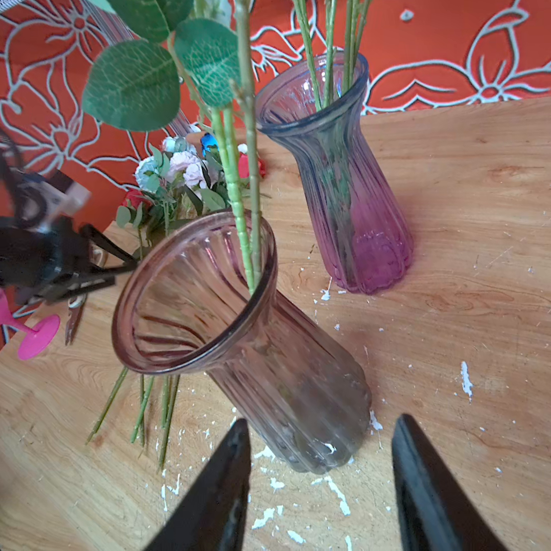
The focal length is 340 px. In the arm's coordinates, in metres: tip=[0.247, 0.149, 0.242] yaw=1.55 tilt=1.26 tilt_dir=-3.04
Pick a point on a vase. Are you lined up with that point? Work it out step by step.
Vase: at (363, 236)
Spot straight below the gripper: (437, 534)
Gap right in the image ~ -0.014 m
Gap up in the image ~ 0.215 m
Image right, in the arm's axes = (cos(yaw), sin(yaw)) = (cos(1.55), sin(1.55)) = (0.021, 1.000)
Image up, in the arm's axes = (-sin(yaw), cos(yaw)) = (-1.000, 0.021)
Move = gap right * image right + gap up * image up = -0.014 * (0.021, 1.000) + 0.215 * (-1.000, 0.021) = (-0.215, -0.009) m
Goal = tip + move = (0.247, 0.149) + (-0.215, -0.009) = (0.032, 0.140) m
Length of the move = sqrt((-0.215)**2 + (-0.009)**2) = 0.215 m
Lined up (within 0.02 m)? 0.215 >= 0.02, so no
